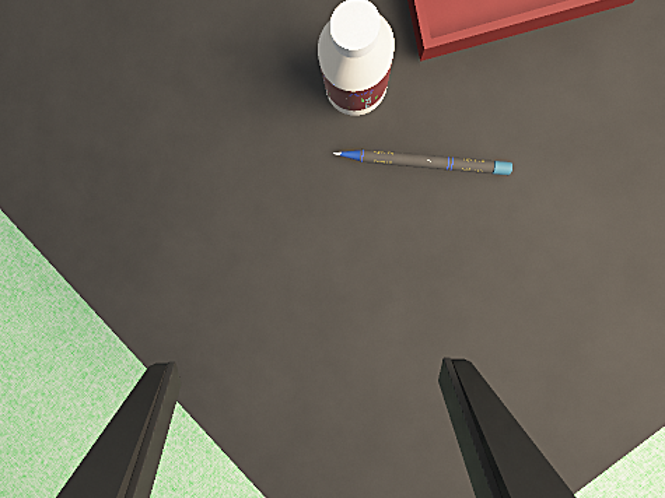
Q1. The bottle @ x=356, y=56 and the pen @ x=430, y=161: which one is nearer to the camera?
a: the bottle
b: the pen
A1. a

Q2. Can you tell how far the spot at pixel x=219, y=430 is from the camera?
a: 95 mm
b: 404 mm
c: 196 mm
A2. b

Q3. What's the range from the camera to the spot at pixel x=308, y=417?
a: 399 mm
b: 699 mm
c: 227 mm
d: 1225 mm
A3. a

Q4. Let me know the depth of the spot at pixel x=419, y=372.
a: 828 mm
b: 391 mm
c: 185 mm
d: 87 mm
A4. b

